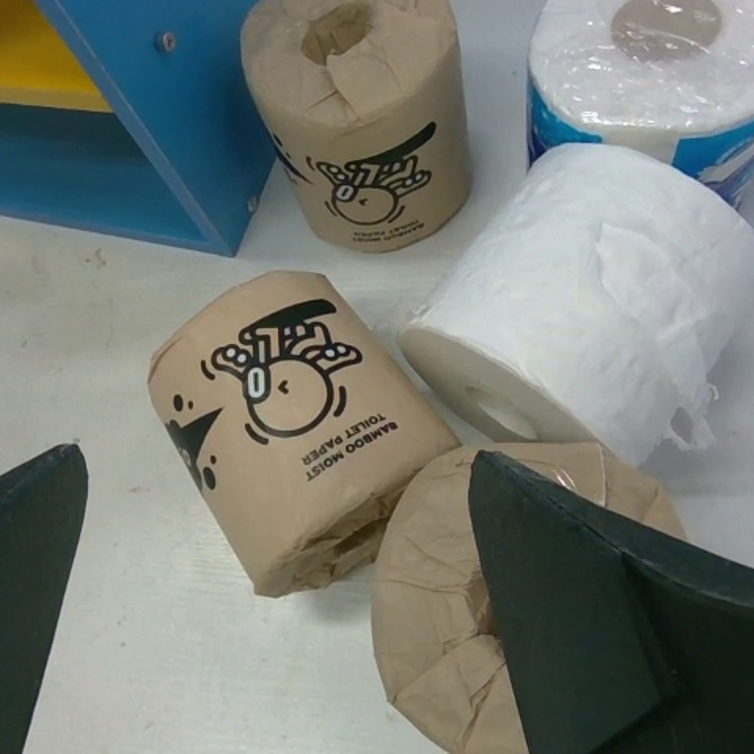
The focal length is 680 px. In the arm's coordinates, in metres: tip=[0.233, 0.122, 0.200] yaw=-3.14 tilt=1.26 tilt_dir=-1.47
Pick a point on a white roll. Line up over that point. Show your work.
White roll: pixel (564, 338)
Going straight down, the gripper lands at: (402, 559)
Error right in the picture ≈ 0.075 m
Error up in the picture ≈ 0.063 m
Picture right, in the arm's axes = (cos(yaw), sin(yaw)) = (cos(-3.14), sin(-3.14)) = (-1.000, -0.002)
Picture up, in the arm's axes = (-sin(yaw), cos(yaw)) = (0.002, -1.000)
Move = error right · picture right + error up · picture up = 0.075 · (-1.000, -0.002) + 0.063 · (0.002, -1.000) = (-0.075, -0.063) m
New position = tip + move = (0.233, 0.122) + (-0.075, -0.063) = (0.158, 0.059) m
Length of the move = √((-0.075)² + (-0.063)²) = 0.098 m
Lined up to begin with (within 0.02 m)? 0.098 ≥ 0.02, so no
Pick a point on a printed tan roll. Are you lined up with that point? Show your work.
Printed tan roll: pixel (305, 428)
Going straight down, the gripper lands at: (402, 559)
Error right in the picture ≈ -0.022 m
Error up in the picture ≈ 0.040 m
Picture right, in the arm's axes = (cos(yaw), sin(yaw)) = (cos(-3.14), sin(-3.14)) = (-1.000, -0.002)
Picture up, in the arm's axes = (-sin(yaw), cos(yaw)) = (0.002, -1.000)
Move = error right · picture right + error up · picture up = -0.022 · (-1.000, -0.002) + 0.040 · (0.002, -1.000) = (0.022, -0.040) m
New position = tip + move = (0.233, 0.122) + (0.022, -0.040) = (0.255, 0.082) m
Length of the move = √(0.022² + (-0.040)²) = 0.046 m
Lined up (within 0.02 m)? 0.046 ≥ 0.02, so no
